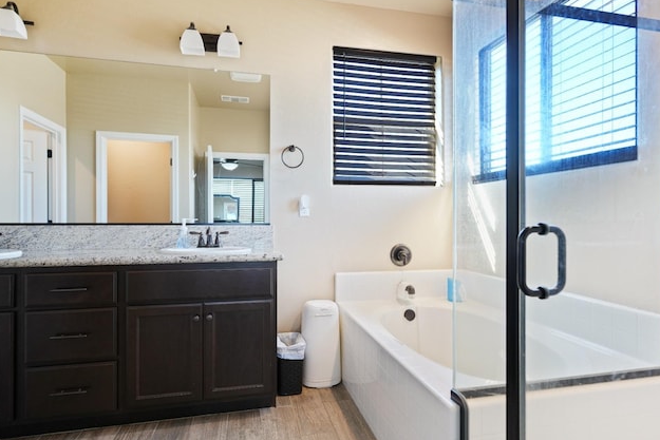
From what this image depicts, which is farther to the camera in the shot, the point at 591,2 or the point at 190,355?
the point at 190,355

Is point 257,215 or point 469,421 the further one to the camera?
point 257,215

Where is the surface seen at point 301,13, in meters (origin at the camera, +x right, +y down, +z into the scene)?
(-0.20, -1.45, 2.65)

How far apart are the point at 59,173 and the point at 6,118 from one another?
41 cm

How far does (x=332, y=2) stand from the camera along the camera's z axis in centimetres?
269

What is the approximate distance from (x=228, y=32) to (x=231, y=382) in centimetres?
213

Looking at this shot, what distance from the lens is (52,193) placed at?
7.58ft

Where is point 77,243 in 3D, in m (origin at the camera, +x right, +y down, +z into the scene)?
(-1.54, 0.14, 2.32)

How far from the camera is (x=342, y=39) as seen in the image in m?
2.72

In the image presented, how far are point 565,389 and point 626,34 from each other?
3.71ft

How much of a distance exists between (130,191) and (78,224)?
356 millimetres

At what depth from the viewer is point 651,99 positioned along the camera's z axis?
1.12 meters

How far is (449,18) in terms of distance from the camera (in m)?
2.93

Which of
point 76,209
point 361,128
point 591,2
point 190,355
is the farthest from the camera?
point 361,128

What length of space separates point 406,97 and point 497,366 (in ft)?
6.99

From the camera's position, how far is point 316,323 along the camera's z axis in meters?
2.42

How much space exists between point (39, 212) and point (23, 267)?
2.10 feet

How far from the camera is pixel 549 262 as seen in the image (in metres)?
1.23

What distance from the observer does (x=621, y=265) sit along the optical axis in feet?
3.94

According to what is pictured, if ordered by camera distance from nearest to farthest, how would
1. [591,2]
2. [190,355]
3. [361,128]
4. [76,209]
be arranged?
1. [591,2]
2. [190,355]
3. [76,209]
4. [361,128]

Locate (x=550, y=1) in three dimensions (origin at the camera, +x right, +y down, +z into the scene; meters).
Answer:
(0.73, -0.73, 1.25)

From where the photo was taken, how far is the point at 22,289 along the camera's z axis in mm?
1803

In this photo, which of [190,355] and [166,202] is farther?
[166,202]
